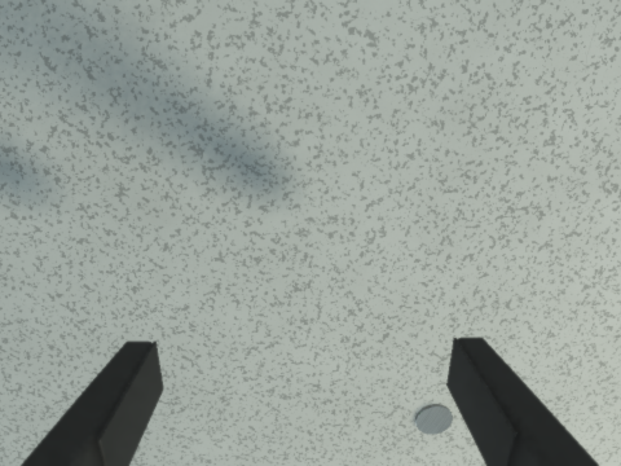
the coin at column 434, row 418 observed depth: 0.225m
the spot at pixel column 487, row 262 observed depth: 0.193m
the spot at pixel column 534, row 20 observed depth: 0.155m
the spot at pixel column 299, row 320 observed depth: 0.200m
the spot at pixel column 523, row 310 observed depth: 0.203m
the spot at pixel column 127, row 167 observed depth: 0.169m
